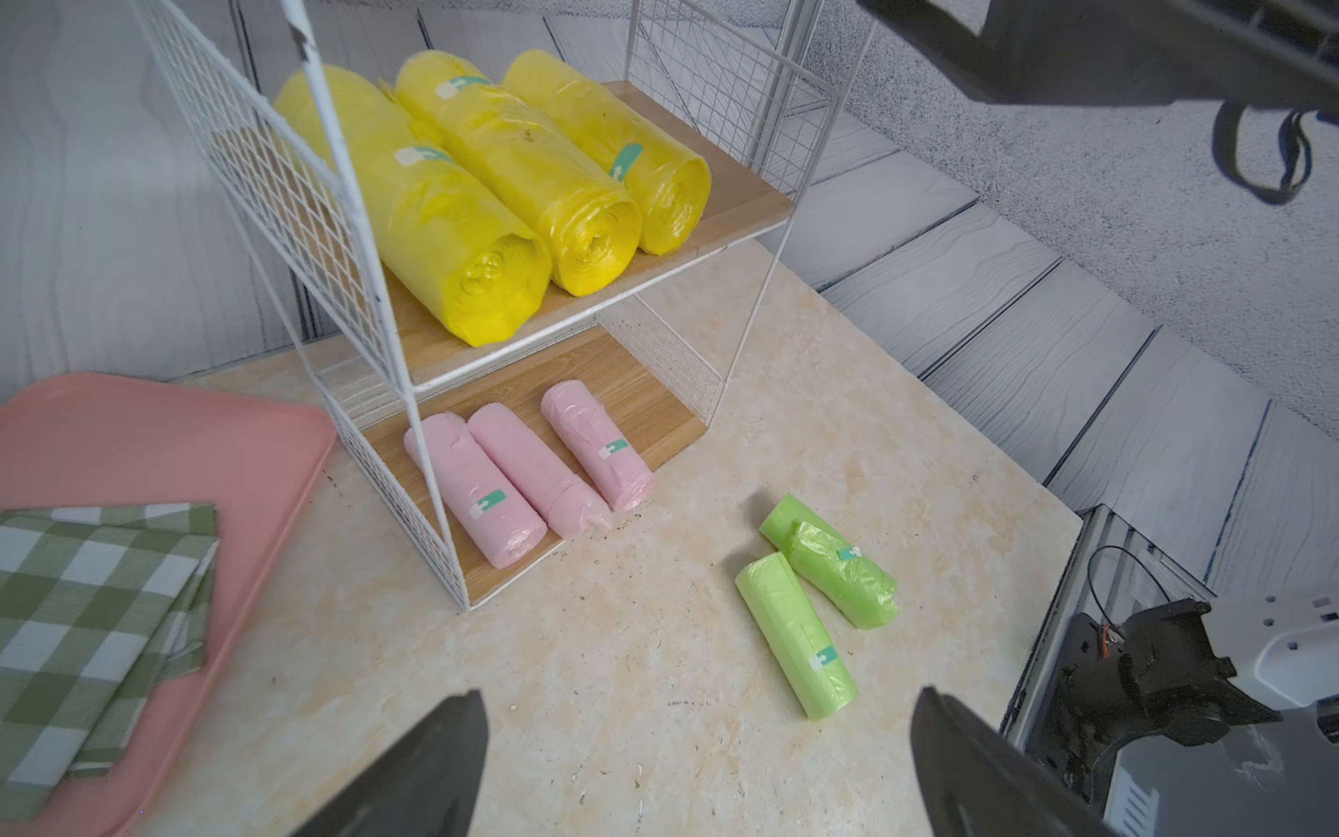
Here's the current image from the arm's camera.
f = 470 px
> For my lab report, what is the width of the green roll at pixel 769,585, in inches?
1.9
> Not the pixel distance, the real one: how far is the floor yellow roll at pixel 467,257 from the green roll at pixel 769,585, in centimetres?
33.5
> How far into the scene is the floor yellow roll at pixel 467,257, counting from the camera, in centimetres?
17.4
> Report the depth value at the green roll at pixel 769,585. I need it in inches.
16.2
